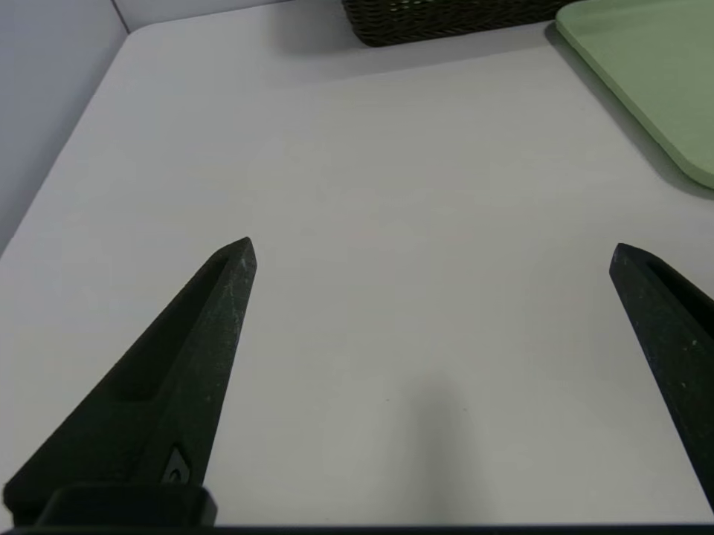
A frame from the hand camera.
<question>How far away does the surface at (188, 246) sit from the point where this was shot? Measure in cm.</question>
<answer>approx. 30.1 cm</answer>
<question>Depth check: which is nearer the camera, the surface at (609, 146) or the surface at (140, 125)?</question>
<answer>the surface at (609, 146)</answer>
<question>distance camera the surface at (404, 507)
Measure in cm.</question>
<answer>approx. 18.0 cm</answer>
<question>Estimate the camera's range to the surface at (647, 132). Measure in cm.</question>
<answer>approx. 30.3 cm</answer>
